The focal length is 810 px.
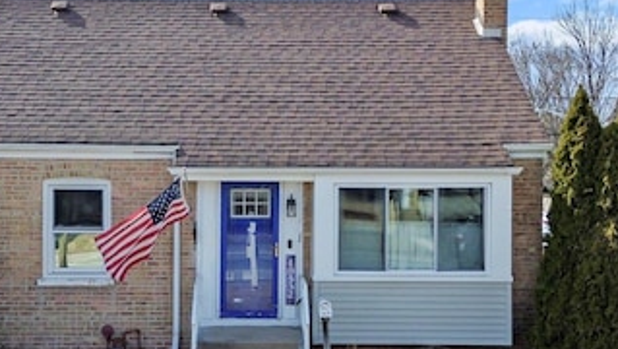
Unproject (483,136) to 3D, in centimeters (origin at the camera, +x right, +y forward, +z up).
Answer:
(264, 1268, 57)

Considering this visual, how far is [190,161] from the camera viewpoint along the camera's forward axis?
1197 centimetres

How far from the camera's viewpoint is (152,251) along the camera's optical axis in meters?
11.9

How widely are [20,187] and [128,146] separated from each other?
5.61ft

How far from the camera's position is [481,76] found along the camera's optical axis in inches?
550

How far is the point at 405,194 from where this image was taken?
1221cm

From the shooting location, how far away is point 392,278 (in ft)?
39.2

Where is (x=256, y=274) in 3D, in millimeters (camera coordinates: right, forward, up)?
(-789, 12141, -1501)

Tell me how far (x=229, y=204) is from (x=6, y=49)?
5.00m

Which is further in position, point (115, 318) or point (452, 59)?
point (452, 59)

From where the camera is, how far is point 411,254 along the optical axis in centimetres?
1218

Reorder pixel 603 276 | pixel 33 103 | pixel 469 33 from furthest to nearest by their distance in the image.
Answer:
pixel 469 33, pixel 33 103, pixel 603 276

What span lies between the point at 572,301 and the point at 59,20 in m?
9.92

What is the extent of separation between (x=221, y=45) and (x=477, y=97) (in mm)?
4485

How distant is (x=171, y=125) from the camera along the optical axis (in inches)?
493

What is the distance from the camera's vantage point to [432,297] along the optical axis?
39.3 feet

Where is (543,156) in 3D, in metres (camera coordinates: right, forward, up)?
(3.53, 12.63, 0.27)

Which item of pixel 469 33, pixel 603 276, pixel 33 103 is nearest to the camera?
pixel 603 276

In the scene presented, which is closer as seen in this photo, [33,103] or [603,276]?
[603,276]

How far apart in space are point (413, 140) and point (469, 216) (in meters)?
1.42

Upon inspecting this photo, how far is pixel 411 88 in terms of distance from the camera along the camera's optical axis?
44.7ft

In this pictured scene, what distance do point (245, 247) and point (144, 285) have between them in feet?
5.28
